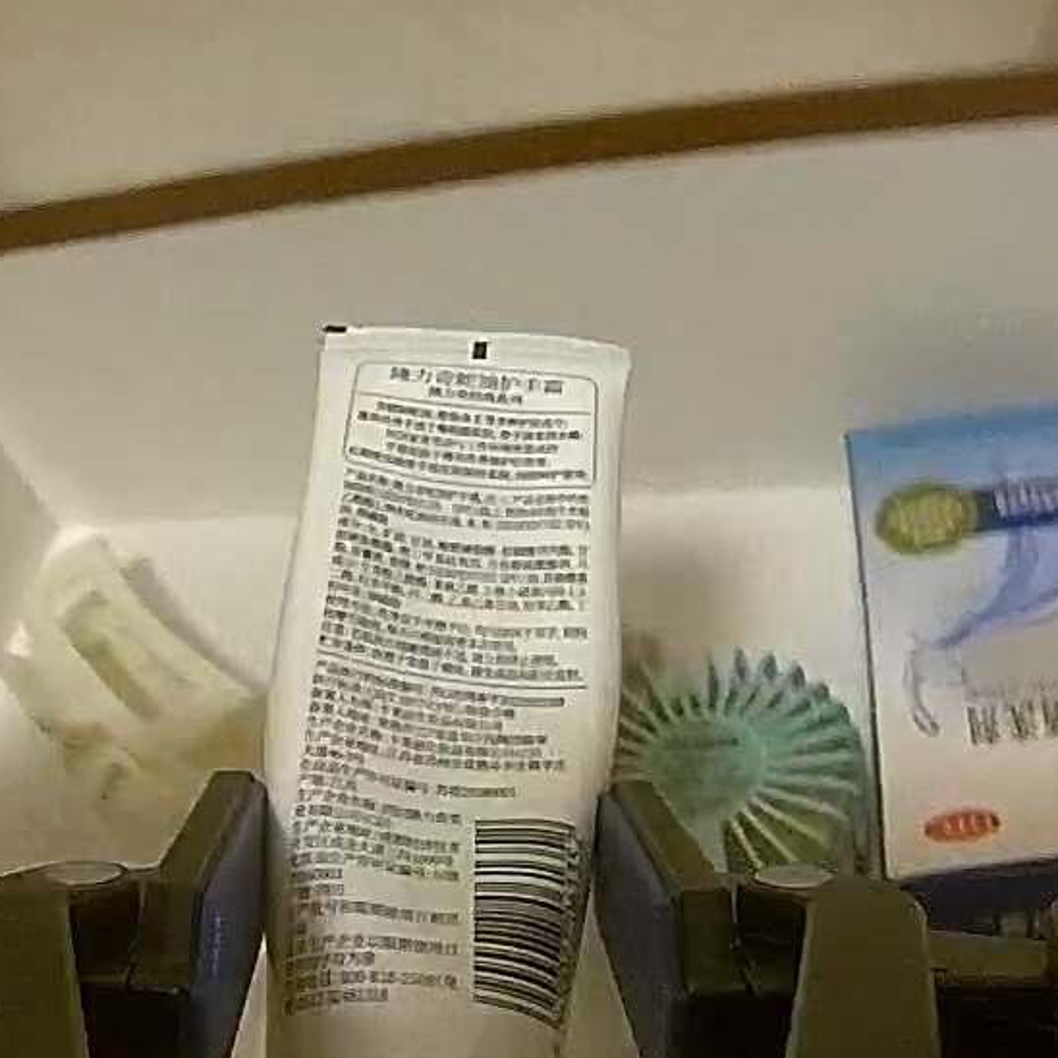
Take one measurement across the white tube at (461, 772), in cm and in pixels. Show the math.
Actual span ≈ 3.4 cm
Opposite edges: (268, 764), (603, 779)
Span in the image = √((603 - 268)² + (779 - 764)²) = 335 px
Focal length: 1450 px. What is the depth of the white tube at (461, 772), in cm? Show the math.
Distance from the camera = focal length × actual span / span in the image = 1450 × 3.4 / 335 = 14.7 cm
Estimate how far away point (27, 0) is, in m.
0.516
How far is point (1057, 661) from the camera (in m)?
0.249
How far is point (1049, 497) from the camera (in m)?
0.280
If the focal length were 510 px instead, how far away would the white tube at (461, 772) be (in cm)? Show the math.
Distance from the camera = focal length × actual span / span in the image = 510 × 3.4 / 335 = 5.2 cm
